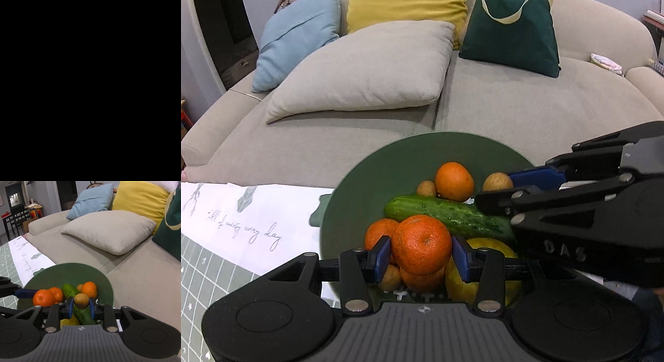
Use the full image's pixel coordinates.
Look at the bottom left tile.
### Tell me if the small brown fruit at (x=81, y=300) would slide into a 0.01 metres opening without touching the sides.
No

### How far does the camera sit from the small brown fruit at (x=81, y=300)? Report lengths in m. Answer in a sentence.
The distance from the camera to the small brown fruit at (x=81, y=300) is 0.133 metres.

